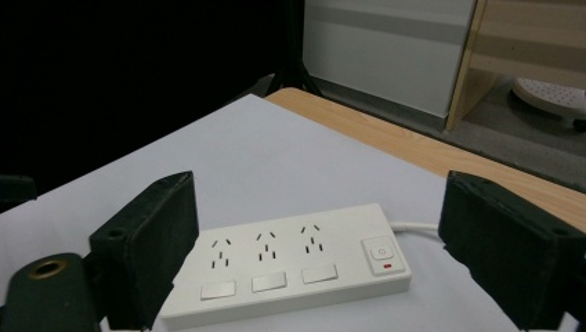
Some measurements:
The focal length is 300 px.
1. Determine the distance from the power strip at <290, 266> to the point at <471, 144>. Use cm. A rough figure will do. Say it as you would aloud.
One hundred thirty-seven centimetres
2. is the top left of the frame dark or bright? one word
Dark
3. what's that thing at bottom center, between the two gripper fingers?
a white power strip
4. The point at <331, 91> is how far from the point at <256, 293> (cm)? A rough figure will do. Say it as you would aloud.
One hundred sixty-three centimetres
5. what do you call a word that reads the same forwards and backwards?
a palindrome
6. distance from camera to the power strip at <290, 266> (cm)? A rough figure will do. Say it as you would aloud.
Twenty-seven centimetres
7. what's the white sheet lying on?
The white sheet is on a wooden table.
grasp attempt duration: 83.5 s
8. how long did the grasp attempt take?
83.5 s
